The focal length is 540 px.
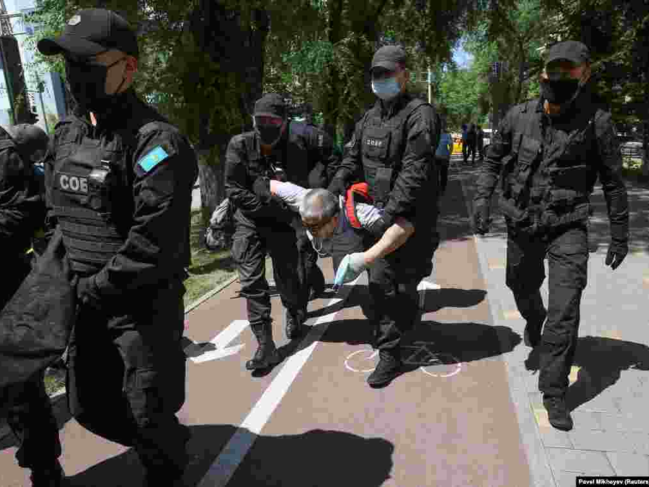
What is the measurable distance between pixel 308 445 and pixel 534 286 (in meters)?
2.07

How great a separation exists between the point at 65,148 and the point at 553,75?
293 centimetres

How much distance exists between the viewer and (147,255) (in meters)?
2.28

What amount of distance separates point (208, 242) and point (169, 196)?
2917mm

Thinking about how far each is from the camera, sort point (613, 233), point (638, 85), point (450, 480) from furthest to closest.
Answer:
point (638, 85), point (613, 233), point (450, 480)

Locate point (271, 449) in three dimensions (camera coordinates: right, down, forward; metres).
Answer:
(-0.33, 1.29, 3.39)

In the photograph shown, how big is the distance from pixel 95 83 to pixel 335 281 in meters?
1.80

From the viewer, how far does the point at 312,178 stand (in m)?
4.87

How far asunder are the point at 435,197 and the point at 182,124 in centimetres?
603

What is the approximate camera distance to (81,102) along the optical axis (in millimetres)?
2397

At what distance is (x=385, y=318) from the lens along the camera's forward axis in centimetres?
416

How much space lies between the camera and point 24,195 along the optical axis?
2.87 meters

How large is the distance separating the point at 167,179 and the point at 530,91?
125ft

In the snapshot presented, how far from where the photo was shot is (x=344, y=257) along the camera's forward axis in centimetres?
359

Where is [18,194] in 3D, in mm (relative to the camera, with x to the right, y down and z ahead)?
(-1616, -259, 2868)

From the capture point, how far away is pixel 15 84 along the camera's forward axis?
1202 cm

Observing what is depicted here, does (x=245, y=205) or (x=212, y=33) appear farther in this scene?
(x=212, y=33)

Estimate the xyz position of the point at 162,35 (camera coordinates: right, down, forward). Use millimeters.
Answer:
(-2615, -3365, 8789)

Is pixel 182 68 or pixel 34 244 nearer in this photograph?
pixel 34 244

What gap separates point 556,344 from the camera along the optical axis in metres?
3.45

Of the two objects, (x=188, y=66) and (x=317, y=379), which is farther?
(x=188, y=66)

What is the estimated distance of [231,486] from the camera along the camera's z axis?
3.06m

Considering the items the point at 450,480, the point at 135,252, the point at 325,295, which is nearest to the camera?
the point at 135,252
